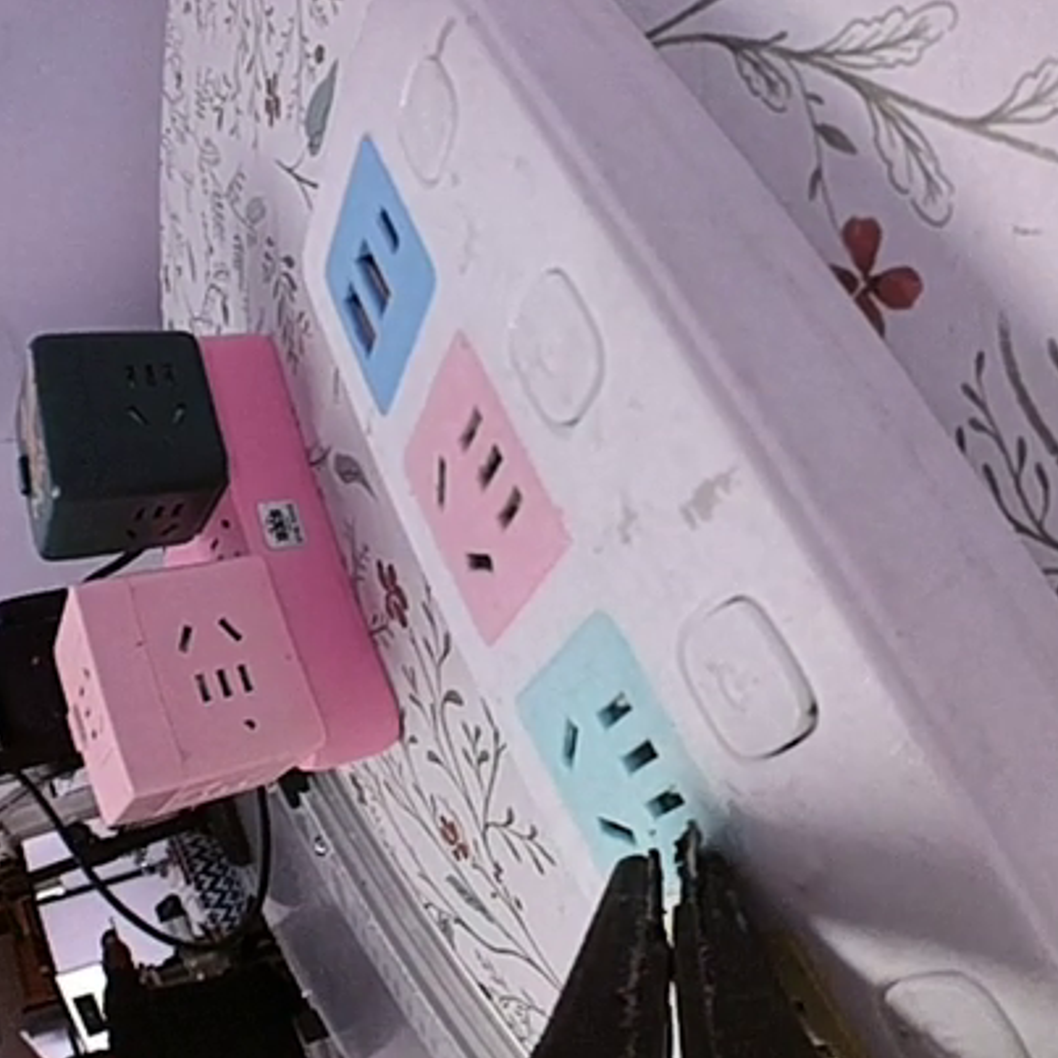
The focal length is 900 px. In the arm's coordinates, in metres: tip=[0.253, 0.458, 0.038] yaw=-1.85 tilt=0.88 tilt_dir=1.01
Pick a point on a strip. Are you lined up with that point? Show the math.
Strip: at (917, 594)
Where the gripper would land if it went straight down: (858, 772)
Gap right in the picture ≈ 0.021 m
Gap up in the picture ≈ 0.039 m
Picture right, in the arm's axes = (cos(yaw), sin(yaw)) = (cos(-1.85), sin(-1.85)) = (-0.276, -0.961)
Picture up, in the arm's axes = (-sin(yaw), cos(yaw)) = (0.961, -0.276)
Move = gap right × picture right + gap up × picture up = 0.021 × (-0.276, -0.961) + 0.039 × (0.961, -0.276) = (0.032, -0.031) m
Goal = tip + move = (0.253, 0.458) + (0.032, -0.031) = (0.285, 0.427) m
Distance to move = √(0.032² + (-0.031)²) = 0.045 m
Lined up (within 0.02 m)? 0.045 ≥ 0.02, so no
